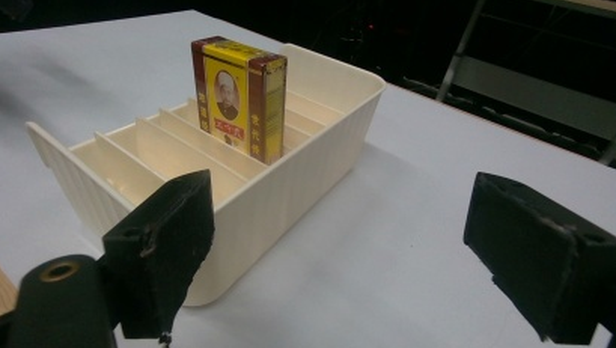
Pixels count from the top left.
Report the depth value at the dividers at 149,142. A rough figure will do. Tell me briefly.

Along the camera's viewing axis, the dividers at 149,142 is 10in out.

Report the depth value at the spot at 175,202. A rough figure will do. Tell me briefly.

Along the camera's viewing axis, the spot at 175,202 is 3in out.

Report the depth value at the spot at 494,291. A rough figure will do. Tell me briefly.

Along the camera's viewing axis, the spot at 494,291 is 10in out.

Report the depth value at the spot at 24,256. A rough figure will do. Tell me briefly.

Along the camera's viewing axis, the spot at 24,256 is 8in out.

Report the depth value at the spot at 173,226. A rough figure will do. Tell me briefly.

Along the camera's viewing axis, the spot at 173,226 is 3in out.

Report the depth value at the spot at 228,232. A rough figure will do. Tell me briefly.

Along the camera's viewing axis, the spot at 228,232 is 6in out.

